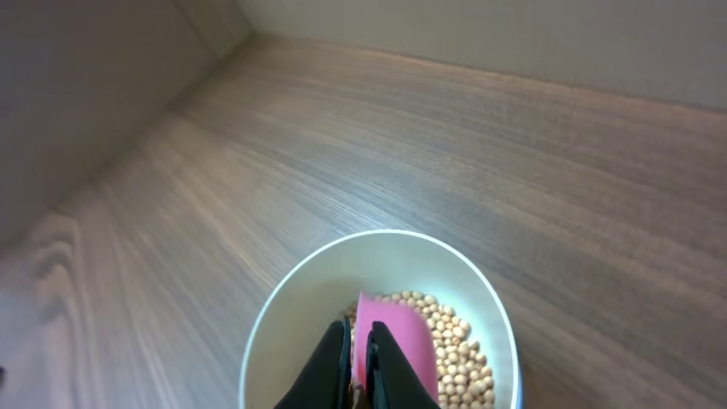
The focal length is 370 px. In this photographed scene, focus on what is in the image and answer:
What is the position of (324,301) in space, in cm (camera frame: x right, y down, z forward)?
(-2.8, 7.6, 28.7)

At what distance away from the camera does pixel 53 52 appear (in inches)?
26.15

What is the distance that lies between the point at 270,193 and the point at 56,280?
40.6cm

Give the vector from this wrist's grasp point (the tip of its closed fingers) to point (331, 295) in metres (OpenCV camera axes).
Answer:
(-0.022, 0.037, 0.193)

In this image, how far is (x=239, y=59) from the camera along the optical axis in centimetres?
81.0

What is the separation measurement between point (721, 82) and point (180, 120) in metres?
0.806

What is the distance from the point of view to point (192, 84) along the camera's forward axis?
0.830 meters

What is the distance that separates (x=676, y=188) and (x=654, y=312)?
11.1 cm

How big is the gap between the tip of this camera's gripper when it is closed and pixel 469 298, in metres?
0.165

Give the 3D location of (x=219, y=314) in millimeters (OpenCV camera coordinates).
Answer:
(-156, 123, 410)

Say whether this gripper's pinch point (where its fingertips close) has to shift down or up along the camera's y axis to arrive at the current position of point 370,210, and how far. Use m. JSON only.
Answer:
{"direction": "up", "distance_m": 0.027}

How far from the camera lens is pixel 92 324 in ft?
1.604

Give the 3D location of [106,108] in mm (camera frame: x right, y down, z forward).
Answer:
(-516, -194, 743)

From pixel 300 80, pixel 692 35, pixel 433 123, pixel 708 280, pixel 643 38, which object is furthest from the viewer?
pixel 300 80

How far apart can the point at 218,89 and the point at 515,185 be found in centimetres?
64.0

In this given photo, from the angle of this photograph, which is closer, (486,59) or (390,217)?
(390,217)

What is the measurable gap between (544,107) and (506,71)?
8.0 centimetres

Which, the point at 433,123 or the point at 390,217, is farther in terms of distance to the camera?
the point at 433,123

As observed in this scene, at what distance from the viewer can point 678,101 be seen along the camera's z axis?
336mm

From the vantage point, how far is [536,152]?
36.8 cm

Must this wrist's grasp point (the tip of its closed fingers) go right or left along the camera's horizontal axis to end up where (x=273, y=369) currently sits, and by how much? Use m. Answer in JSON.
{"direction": "left", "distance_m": 0.060}

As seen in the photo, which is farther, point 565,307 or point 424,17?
point 424,17

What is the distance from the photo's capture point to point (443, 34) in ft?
1.546

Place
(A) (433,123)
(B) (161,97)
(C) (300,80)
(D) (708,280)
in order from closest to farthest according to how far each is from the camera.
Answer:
(D) (708,280)
(A) (433,123)
(C) (300,80)
(B) (161,97)

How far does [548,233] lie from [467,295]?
0.123 metres

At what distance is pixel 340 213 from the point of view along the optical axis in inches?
16.81

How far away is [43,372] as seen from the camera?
0.475m
